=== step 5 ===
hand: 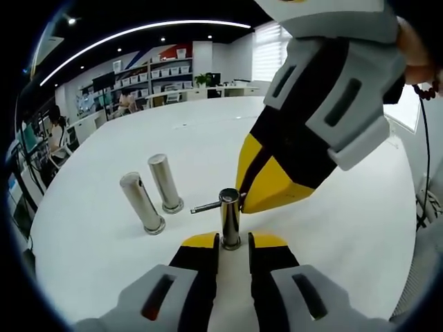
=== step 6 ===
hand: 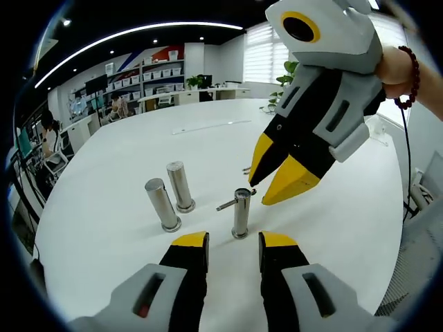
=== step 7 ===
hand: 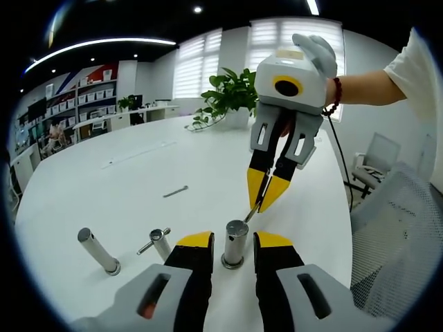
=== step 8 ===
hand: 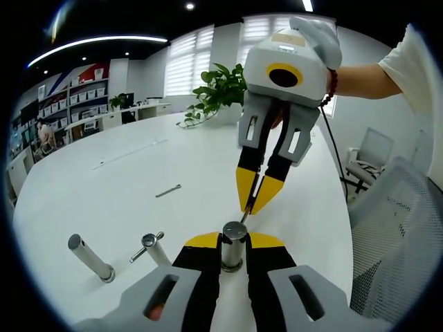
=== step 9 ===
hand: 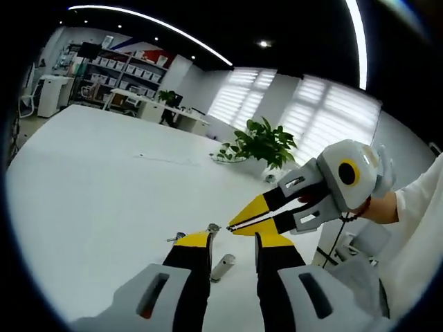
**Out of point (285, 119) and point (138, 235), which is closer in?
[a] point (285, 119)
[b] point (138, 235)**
b

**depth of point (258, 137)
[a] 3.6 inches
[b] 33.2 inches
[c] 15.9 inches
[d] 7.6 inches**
b

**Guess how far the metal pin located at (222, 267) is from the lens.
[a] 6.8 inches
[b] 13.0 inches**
a

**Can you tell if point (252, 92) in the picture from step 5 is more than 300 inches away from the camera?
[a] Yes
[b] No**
b

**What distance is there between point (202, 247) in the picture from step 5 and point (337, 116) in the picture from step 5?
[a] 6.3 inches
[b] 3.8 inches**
b

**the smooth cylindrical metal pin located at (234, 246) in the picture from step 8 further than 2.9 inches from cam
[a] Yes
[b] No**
a

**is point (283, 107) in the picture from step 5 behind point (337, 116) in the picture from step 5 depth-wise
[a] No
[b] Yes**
b

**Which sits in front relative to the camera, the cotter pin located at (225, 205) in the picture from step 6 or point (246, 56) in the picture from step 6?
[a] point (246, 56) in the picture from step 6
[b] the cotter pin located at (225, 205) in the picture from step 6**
b

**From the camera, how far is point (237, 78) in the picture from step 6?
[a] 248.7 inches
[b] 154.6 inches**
b

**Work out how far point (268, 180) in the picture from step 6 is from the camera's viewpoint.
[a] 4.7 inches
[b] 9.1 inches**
b

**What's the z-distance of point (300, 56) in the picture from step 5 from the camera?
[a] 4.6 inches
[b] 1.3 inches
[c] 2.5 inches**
c

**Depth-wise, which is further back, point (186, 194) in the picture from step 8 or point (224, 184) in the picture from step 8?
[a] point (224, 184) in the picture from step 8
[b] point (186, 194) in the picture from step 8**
a

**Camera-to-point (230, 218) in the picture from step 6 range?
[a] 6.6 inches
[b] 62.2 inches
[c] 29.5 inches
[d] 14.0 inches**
a

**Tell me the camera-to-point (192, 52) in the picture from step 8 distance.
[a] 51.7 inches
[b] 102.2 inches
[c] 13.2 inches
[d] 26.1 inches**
b

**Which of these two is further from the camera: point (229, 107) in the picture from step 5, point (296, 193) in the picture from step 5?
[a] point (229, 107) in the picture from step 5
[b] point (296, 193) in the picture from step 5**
a

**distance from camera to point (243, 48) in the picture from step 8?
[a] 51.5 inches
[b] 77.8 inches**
b

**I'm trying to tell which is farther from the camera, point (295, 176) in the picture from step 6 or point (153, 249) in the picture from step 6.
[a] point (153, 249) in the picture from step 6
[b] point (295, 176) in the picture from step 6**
a

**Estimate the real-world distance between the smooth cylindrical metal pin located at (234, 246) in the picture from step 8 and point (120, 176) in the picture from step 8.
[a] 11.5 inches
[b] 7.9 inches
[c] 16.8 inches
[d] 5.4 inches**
a

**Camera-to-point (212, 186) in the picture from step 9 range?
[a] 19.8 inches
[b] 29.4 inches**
a

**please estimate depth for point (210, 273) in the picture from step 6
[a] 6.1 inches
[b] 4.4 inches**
b

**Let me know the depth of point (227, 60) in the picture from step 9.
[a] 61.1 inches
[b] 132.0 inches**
b

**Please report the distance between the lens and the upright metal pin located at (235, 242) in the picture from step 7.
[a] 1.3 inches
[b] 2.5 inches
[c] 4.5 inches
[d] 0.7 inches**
c

